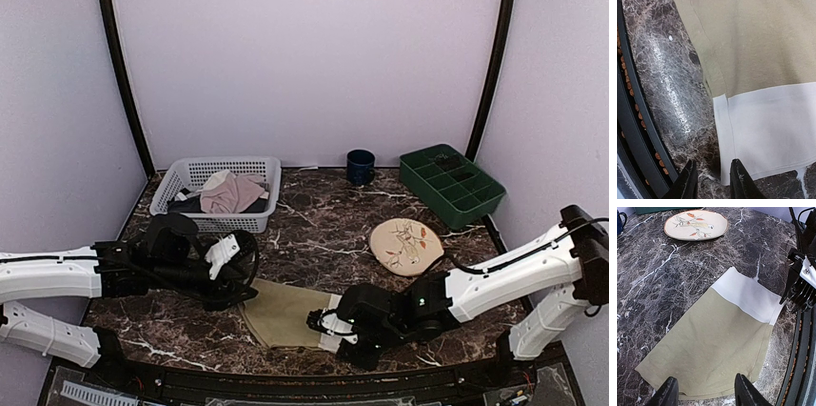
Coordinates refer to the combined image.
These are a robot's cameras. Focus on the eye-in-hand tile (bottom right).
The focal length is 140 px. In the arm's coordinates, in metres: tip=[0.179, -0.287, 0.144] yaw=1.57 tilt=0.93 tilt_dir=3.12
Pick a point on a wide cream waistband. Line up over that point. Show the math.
Wide cream waistband: at (747, 296)
Going straight down, the gripper lands at: (705, 381)
Offset right in the picture: about 0.090 m
Offset up in the picture: about 0.157 m
Picture right, in the arm's axes = (cos(yaw), sin(yaw)) = (cos(1.57), sin(1.57)) = (0.001, 1.000)
Picture up, in the arm's axes = (-sin(yaw), cos(yaw)) = (-1.000, 0.001)
Move = offset right * picture right + offset up * picture up = 0.090 * (0.001, 1.000) + 0.157 * (-1.000, 0.001) = (-0.157, 0.090) m
Goal = tip + move = (0.179, -0.287) + (-0.157, 0.090) = (0.022, -0.197) m
Distance to move = sqrt((-0.157)^2 + 0.090^2) = 0.181 m
Lined up already (within 0.02 m)? 0.181 >= 0.02, so no
